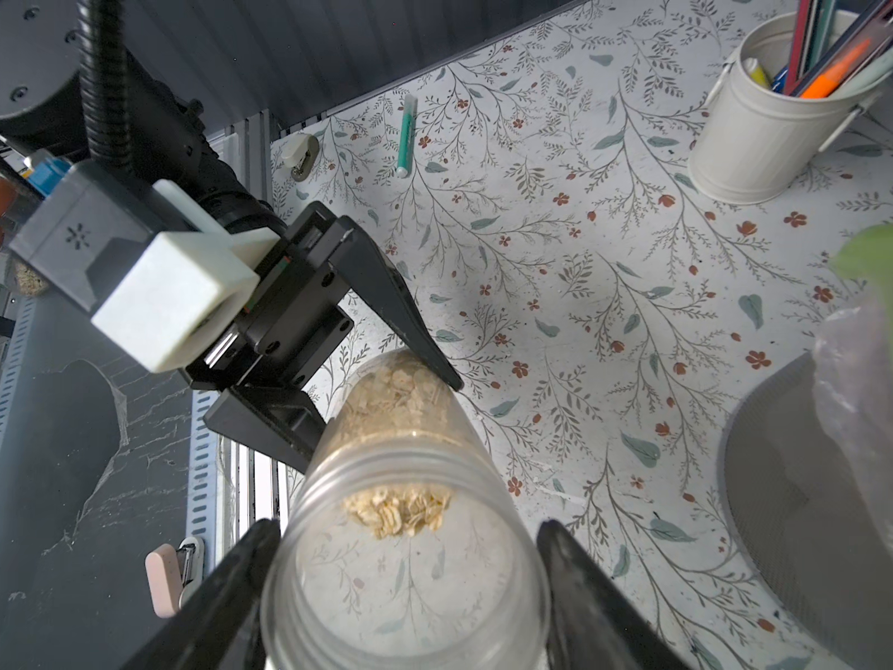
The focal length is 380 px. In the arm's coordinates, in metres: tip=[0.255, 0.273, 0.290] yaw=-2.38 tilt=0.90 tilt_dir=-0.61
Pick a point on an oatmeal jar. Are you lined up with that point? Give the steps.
Oatmeal jar: at (379, 587)
Spot straight below the gripper: (414, 543)
Offset right in the picture ≈ -0.008 m
Offset up in the picture ≈ -0.008 m
Picture right, in the arm's axes = (cos(yaw), sin(yaw)) = (cos(-2.38), sin(-2.38)) = (-0.724, -0.690)
Picture up, in the arm's axes = (-sin(yaw), cos(yaw)) = (0.690, -0.724)
Move = offset right × picture right + offset up × picture up = -0.008 × (-0.724, -0.690) + (-0.008) × (0.690, -0.724) = (0.000, 0.011) m
Target = tip + move = (0.255, 0.273) + (0.000, 0.011) = (0.255, 0.284) m
Distance to move = √(0.000² + 0.011²) = 0.011 m
Lined up (within 0.02 m)? 0.011 < 0.02, so yes
